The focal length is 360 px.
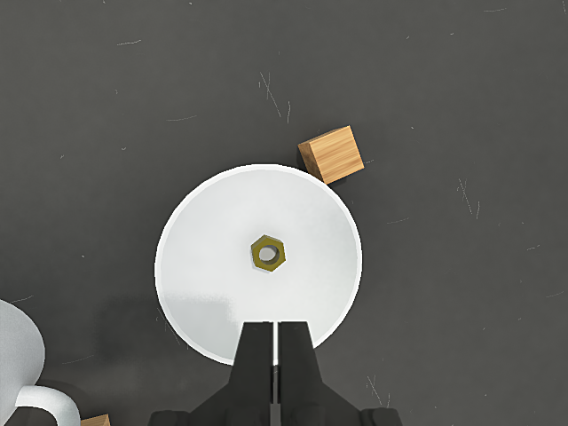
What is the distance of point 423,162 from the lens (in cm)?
24.9

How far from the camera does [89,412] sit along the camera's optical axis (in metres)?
0.22

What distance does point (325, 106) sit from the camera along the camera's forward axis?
0.23 metres

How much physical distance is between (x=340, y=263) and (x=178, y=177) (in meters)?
0.11

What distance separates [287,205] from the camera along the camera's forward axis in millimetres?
223

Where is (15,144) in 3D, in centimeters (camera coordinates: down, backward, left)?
(-3.7, -19.4, 14.6)

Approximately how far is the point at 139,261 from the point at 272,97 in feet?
0.42

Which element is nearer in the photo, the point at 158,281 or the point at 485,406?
the point at 158,281

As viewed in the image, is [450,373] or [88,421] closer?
[88,421]

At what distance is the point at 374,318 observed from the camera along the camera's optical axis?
0.844 feet

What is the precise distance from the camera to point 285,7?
21.4 cm

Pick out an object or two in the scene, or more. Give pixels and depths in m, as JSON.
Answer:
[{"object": "nut", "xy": [274, 260], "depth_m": 0.224}, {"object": "bowl", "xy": [225, 272], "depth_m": 0.225}, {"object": "cube", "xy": [331, 155], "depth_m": 0.206}]

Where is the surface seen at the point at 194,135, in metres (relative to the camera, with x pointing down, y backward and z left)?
(-0.047, -0.213, 0.053)

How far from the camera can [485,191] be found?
0.863 feet

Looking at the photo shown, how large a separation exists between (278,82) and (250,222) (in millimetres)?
88

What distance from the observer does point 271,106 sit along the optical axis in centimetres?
22.1

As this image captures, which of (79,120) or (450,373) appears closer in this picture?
(79,120)

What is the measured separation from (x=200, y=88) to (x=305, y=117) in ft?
0.22
